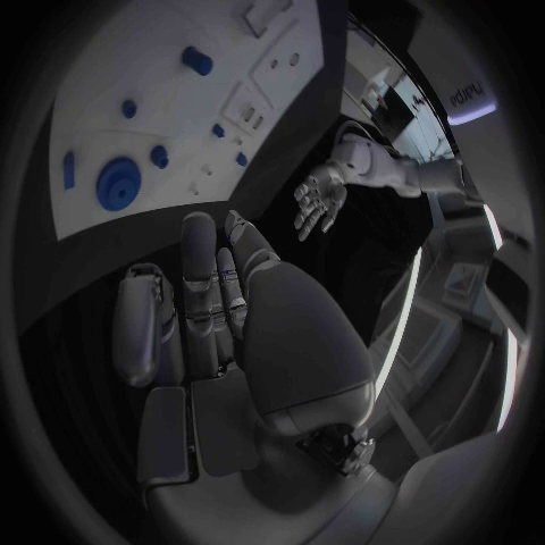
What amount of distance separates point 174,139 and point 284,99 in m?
0.225

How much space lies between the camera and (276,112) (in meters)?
0.252

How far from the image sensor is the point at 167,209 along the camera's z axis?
0.229m

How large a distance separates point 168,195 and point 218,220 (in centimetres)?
22.7

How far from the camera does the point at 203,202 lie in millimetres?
309

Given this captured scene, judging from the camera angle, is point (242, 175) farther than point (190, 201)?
Yes

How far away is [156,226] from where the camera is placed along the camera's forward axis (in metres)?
0.230

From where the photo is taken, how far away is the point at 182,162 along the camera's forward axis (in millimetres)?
187

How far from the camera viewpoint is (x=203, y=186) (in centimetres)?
27.1

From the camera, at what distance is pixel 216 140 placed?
0.207m

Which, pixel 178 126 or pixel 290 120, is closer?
pixel 178 126

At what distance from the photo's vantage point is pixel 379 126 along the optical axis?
1.093 metres

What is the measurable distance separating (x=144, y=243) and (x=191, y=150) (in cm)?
16.1

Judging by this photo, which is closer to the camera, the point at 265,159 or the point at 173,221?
the point at 173,221

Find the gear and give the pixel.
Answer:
(119, 183)

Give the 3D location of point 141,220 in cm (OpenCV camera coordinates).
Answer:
(-20.2, -6.5, 19.0)

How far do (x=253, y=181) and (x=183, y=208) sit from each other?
0.234 m

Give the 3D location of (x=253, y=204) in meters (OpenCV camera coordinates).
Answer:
(-0.057, -0.210, 0.580)
